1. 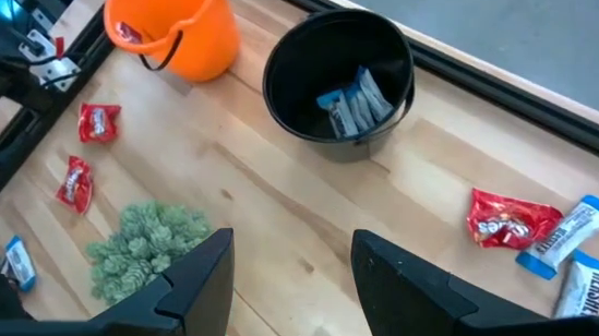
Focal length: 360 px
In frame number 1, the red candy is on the right.
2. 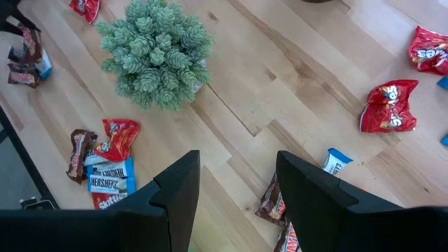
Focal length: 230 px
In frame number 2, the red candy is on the right.
